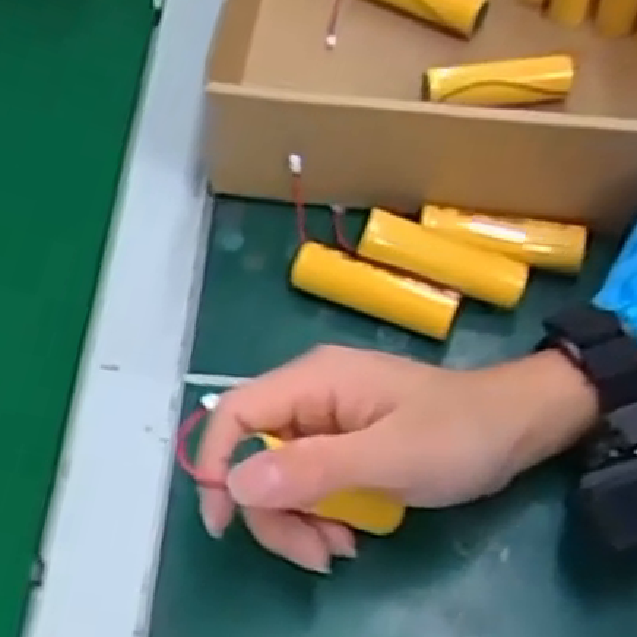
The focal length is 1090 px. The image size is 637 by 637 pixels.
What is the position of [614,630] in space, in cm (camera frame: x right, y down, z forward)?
(10.9, 11.5, 41.6)

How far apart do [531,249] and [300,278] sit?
0.102m

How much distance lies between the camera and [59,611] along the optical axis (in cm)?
40.7

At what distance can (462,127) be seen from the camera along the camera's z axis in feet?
1.506

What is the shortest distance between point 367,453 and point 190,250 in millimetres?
163

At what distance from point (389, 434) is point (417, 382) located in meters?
0.027

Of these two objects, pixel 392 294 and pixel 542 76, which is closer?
pixel 392 294

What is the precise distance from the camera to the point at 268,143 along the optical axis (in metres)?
0.483

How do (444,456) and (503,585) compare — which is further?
(503,585)

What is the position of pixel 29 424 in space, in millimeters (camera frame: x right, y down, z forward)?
(-244, 90, 909)

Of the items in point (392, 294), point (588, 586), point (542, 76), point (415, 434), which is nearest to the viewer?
point (415, 434)

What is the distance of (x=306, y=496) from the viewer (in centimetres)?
36.9

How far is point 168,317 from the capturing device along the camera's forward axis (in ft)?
1.572

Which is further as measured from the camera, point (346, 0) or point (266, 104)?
point (346, 0)

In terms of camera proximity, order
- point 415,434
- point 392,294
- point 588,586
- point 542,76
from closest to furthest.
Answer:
point 415,434 → point 588,586 → point 392,294 → point 542,76

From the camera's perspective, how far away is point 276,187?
509 millimetres

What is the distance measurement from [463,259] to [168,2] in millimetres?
246

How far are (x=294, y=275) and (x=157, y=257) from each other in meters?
0.066

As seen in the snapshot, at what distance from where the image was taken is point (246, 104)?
0.462m

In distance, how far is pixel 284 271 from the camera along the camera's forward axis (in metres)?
0.491

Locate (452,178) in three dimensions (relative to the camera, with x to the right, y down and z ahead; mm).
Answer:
(59, -62, 483)

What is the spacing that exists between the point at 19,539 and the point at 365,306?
0.557 m

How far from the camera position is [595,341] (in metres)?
0.417
